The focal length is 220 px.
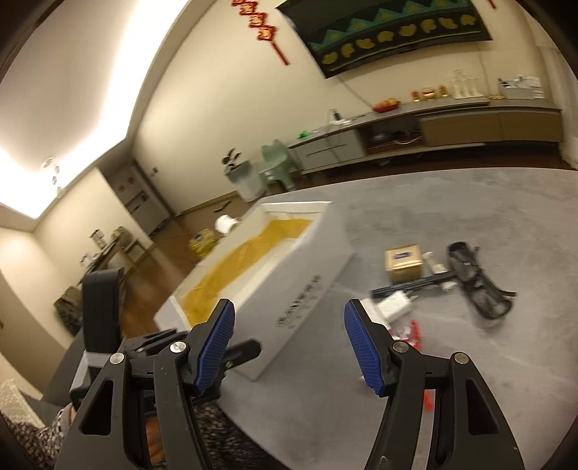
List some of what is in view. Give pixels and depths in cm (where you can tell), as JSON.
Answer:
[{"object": "gold box", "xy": [403, 266], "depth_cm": 28.5}, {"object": "glasses", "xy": [477, 282]}]

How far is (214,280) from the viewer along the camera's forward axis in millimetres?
481

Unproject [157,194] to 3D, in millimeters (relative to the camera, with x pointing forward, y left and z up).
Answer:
(5095, 3497, 1360)

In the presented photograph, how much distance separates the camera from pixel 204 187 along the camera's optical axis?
3.731 m

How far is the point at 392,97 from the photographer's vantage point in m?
1.335

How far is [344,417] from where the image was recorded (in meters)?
0.205

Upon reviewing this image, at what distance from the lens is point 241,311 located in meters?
0.278

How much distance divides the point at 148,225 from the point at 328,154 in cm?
524.0

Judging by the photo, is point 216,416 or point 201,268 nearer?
point 216,416

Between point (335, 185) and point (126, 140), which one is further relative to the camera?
point (126, 140)

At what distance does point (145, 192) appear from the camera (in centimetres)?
511.2

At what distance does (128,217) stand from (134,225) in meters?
0.224

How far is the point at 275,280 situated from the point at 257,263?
0.815ft

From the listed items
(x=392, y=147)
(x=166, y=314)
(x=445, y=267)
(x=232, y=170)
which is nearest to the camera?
(x=445, y=267)

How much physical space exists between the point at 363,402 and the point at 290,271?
210 millimetres

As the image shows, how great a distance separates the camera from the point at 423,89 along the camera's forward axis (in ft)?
3.729

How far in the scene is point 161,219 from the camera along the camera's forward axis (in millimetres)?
5309

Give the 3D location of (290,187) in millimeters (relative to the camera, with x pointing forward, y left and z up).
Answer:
(2179, -20, 586)
